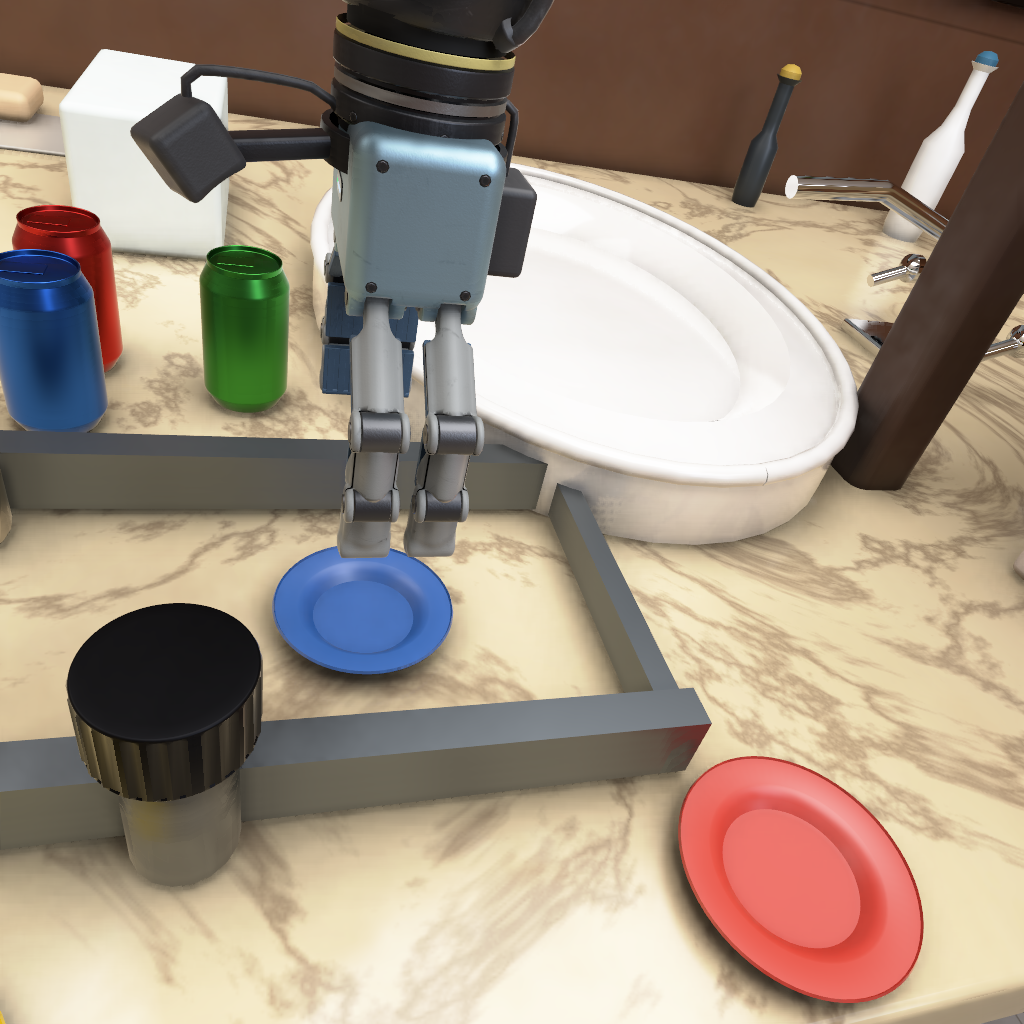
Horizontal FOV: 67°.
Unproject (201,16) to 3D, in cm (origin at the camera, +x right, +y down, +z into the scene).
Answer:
(-44.9, -71.6, 112.5)

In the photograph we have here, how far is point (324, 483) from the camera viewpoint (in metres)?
0.50

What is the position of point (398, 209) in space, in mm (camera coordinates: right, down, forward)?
(-39, -103, 266)

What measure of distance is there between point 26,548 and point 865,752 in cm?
49.0

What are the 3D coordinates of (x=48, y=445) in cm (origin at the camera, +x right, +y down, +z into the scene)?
(-26.4, -3.8, 44.4)

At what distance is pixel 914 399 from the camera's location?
0.62 metres

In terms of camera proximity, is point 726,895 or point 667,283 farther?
point 667,283

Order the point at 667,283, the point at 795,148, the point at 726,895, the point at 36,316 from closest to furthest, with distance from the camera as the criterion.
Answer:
1. the point at 726,895
2. the point at 36,316
3. the point at 667,283
4. the point at 795,148

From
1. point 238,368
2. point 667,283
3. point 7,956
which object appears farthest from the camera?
point 667,283

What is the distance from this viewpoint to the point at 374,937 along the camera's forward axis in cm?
31.5

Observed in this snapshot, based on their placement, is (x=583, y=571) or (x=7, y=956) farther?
(x=583, y=571)

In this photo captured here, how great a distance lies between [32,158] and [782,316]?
0.86 metres

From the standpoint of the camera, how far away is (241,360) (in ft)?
1.80

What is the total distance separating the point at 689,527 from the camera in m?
0.55

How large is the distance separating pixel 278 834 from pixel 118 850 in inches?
2.50

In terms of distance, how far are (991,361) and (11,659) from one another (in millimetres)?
1100

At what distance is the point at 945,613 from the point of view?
563mm

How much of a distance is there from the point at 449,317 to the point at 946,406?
0.51 meters

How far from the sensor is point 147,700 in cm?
25.1

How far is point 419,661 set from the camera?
413 millimetres

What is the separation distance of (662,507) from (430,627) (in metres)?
0.19

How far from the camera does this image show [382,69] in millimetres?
253

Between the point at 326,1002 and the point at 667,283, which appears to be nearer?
the point at 326,1002
